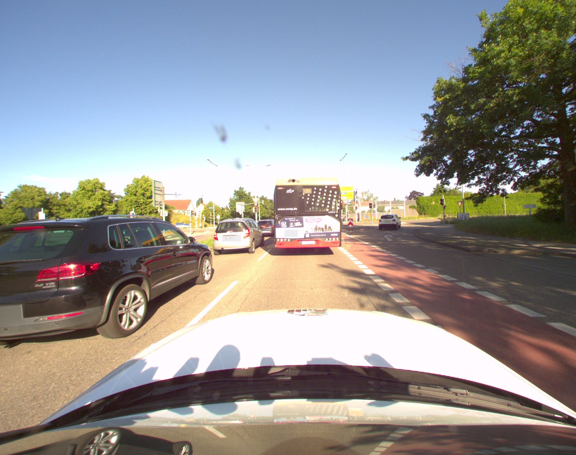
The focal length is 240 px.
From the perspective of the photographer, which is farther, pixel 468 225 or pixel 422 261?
pixel 468 225

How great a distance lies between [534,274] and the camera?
589 cm

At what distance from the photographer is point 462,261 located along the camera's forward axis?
7.81m

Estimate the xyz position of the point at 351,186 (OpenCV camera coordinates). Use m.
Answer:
(8.14, -5.13, 30.06)

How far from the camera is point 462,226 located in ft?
60.3

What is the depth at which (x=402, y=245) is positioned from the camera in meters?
12.0

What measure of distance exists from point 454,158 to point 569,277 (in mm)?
10421

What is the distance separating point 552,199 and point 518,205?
6773cm

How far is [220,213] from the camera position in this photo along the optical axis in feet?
241

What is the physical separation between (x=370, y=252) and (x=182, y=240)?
7329mm

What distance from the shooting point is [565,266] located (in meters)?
6.29

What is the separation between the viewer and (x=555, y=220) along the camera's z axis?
13.0m

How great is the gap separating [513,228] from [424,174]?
5329 millimetres

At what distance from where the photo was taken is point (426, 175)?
1376cm

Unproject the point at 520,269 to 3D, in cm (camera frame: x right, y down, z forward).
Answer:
(642, 116, 636)

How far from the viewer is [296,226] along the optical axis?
9206mm

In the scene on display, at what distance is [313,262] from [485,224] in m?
13.7

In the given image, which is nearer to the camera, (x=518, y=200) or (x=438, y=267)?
(x=438, y=267)

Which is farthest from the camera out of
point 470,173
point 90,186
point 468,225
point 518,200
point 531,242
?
point 518,200

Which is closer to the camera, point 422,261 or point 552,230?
point 422,261

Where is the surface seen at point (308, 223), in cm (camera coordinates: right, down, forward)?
(86, -15, 962)

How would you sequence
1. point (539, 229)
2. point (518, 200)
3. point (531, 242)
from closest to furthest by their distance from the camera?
1. point (531, 242)
2. point (539, 229)
3. point (518, 200)

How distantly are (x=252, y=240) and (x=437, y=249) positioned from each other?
813 centimetres
